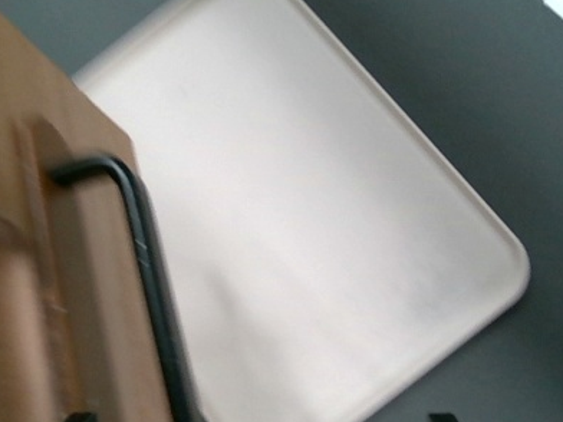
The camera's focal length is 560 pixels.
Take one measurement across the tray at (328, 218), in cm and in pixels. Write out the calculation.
Physical size ≈ 39.2 cm
Opposite edges: (129, 34), (405, 388)
Size in the image = sqrt((405 - 129)^2 + (388 - 34)^2) = 449 px
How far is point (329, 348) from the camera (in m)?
0.425
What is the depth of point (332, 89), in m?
0.464
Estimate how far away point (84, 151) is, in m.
0.256
